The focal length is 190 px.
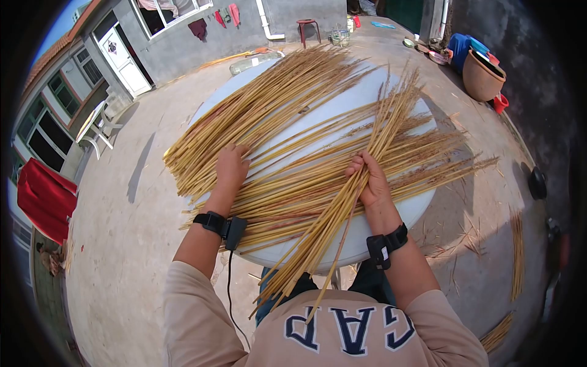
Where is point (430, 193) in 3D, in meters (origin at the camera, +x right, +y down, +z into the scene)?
(0.339, 0.031, 0.379)

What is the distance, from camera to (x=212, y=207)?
1.105 feet

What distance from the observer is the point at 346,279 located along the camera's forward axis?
932 mm

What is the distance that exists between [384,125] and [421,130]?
0.175 meters

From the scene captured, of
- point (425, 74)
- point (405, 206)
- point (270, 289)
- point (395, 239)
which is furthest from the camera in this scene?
point (425, 74)

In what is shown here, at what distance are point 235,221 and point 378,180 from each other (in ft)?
0.963

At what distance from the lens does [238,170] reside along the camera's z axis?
38.8 cm

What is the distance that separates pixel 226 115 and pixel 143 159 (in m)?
1.776

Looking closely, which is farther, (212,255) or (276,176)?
(276,176)

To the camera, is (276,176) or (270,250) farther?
(276,176)

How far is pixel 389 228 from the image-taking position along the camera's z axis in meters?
0.319

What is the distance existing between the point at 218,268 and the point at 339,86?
117.8 centimetres

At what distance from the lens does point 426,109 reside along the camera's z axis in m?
0.488

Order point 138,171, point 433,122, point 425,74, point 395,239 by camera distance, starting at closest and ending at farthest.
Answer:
point 395,239 < point 433,122 < point 138,171 < point 425,74

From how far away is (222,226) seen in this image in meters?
0.343

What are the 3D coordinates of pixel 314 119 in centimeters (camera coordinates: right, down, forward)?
(6.0, -18.5, 54.5)

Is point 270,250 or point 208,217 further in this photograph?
point 270,250

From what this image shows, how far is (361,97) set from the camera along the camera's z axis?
576mm

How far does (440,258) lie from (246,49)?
350.9 cm

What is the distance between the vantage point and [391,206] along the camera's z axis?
0.337 m

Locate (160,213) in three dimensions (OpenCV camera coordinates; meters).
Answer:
(-1.120, 0.271, 1.263)

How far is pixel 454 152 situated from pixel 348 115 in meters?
0.355

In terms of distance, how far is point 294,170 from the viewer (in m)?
0.448
